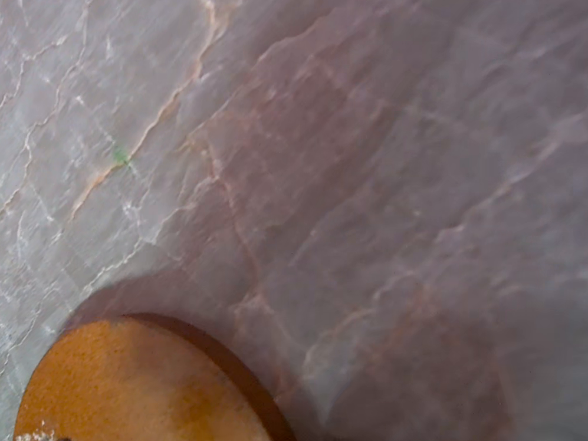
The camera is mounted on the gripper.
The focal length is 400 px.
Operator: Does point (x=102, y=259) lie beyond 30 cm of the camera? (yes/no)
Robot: No.
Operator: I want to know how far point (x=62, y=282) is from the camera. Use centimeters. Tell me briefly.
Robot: Relative to the camera, point (x=62, y=282) sits at a depth of 13.1 cm.
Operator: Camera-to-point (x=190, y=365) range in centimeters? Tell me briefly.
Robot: The estimated depth of point (x=190, y=365) from the camera is 9.9 cm.
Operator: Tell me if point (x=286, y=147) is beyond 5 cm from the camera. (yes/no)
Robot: Yes.
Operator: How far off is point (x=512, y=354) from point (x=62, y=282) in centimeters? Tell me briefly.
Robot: The distance of point (x=62, y=282) from point (x=512, y=354) is about 13.3 cm.
